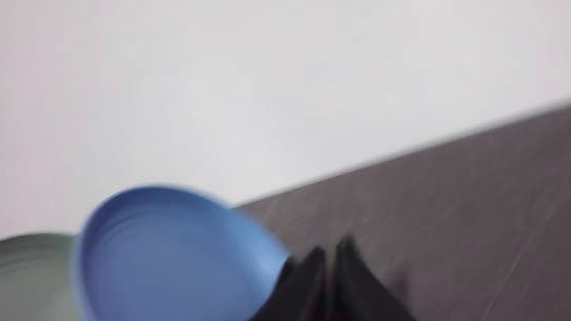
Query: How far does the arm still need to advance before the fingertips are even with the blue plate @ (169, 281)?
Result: 0.186 metres
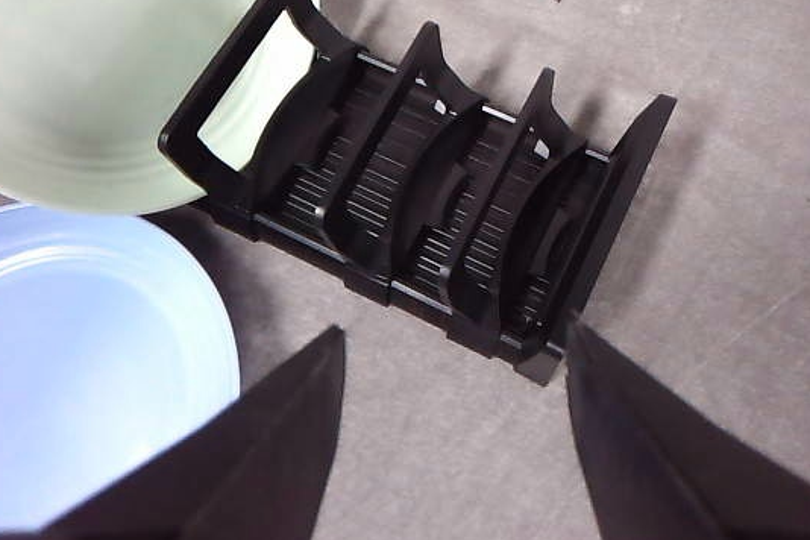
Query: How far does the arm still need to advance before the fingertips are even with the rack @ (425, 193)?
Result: 0.202 metres
